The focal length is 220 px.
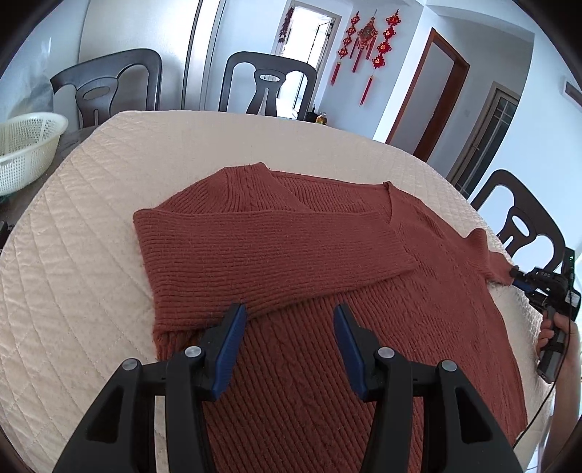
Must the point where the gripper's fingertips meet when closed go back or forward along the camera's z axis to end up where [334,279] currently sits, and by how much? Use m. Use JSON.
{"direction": "forward", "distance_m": 0.034}

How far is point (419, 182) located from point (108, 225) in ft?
1.80

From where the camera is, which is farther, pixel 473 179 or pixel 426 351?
pixel 473 179

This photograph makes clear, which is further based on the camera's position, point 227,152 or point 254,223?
point 227,152

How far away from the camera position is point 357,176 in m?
0.34

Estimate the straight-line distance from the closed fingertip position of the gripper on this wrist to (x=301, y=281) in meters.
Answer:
0.03

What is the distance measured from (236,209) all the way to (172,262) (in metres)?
0.08

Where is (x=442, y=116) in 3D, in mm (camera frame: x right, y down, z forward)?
(2155, -1846, 2170)

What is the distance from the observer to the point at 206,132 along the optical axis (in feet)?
1.07

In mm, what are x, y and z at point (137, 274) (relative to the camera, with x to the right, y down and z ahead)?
(-108, 19, 135)

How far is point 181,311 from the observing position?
11.5cm

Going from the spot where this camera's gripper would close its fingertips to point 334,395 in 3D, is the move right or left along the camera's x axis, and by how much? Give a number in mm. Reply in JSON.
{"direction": "right", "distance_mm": 27}

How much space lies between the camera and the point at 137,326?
112mm

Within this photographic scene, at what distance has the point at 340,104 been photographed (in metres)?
2.70

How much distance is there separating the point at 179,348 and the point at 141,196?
0.16 m

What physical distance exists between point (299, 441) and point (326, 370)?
47 mm

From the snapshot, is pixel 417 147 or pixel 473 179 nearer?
pixel 473 179

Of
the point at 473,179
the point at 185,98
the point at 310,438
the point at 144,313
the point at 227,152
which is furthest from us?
the point at 473,179

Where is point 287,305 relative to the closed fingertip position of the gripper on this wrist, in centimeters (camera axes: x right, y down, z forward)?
(0.0, 0.2, 1.2)

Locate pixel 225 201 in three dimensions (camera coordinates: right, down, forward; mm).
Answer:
(-57, -43, 196)

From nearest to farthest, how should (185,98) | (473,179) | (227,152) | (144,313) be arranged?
(144,313)
(227,152)
(185,98)
(473,179)

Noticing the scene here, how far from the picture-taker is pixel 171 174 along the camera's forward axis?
22.3 centimetres

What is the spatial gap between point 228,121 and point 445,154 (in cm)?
327.6

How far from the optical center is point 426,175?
19.04 inches

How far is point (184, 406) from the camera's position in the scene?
49 mm

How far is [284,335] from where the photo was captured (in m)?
0.13

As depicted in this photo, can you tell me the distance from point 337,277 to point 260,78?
100.0 centimetres
